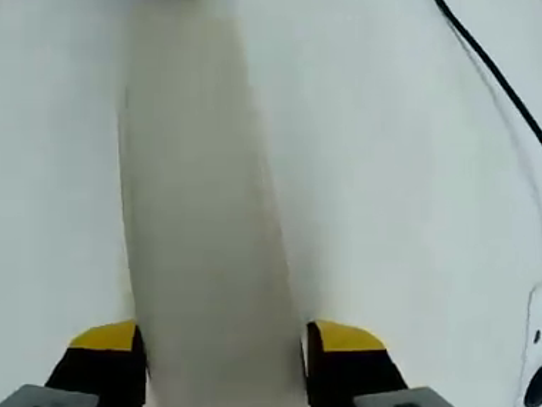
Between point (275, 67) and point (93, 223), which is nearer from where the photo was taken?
point (93, 223)

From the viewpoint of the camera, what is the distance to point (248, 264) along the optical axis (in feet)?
0.421

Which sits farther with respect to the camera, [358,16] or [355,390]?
[358,16]

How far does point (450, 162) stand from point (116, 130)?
7.26 inches

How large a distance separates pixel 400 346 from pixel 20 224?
0.202 meters

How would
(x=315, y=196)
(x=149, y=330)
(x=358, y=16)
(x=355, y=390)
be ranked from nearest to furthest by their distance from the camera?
(x=355, y=390) → (x=149, y=330) → (x=315, y=196) → (x=358, y=16)

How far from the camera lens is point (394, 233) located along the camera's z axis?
142 mm

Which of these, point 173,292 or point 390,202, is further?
point 390,202

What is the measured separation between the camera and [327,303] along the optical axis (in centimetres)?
13.0

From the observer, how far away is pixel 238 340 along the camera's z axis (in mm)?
121

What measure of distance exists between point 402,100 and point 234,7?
11.5 cm

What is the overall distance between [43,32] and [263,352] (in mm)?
236

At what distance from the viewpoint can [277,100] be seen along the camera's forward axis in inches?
5.76

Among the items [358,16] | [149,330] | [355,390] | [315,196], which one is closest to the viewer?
[355,390]

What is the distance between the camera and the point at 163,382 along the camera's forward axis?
111mm

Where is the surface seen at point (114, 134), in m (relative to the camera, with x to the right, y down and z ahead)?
(-0.075, -0.033, 0.130)

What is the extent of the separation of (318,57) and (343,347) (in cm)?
14.4

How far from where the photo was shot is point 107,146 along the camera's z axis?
12.8 cm

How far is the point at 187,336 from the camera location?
0.117m

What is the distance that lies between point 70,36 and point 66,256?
13.8cm

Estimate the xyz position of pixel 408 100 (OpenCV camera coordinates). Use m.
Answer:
(0.084, -0.059, 0.160)

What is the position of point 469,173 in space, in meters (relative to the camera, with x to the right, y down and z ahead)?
(0.125, -0.016, 0.157)

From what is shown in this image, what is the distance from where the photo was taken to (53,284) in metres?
0.112
